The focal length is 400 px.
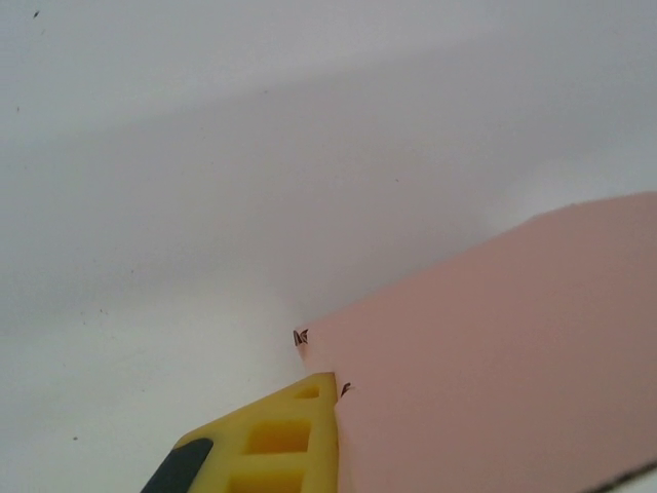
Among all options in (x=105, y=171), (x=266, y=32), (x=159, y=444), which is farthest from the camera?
(x=266, y=32)

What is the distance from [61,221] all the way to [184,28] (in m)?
0.160

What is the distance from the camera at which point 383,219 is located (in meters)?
0.273

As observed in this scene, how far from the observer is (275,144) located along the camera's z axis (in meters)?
0.276

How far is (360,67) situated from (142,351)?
0.817 feet

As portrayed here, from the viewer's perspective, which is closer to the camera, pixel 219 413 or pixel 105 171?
pixel 219 413

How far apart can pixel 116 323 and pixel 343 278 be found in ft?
0.443

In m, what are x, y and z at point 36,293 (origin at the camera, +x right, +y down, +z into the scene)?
(-0.163, 0.026, 0.224)

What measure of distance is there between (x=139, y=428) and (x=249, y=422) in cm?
18.0

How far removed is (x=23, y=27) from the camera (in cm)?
26.5

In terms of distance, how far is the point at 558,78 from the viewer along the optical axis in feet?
1.094

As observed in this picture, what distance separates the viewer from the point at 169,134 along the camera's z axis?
0.869ft

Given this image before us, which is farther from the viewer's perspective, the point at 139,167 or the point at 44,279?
the point at 139,167

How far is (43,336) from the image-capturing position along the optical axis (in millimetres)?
219

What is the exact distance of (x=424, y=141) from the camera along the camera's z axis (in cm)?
29.7

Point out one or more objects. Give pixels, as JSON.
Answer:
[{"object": "pink card", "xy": [493, 361]}]

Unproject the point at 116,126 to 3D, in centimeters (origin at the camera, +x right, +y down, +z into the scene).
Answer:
(-13.6, -7.8, 26.0)

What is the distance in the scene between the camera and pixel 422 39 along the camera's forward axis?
1.061 ft
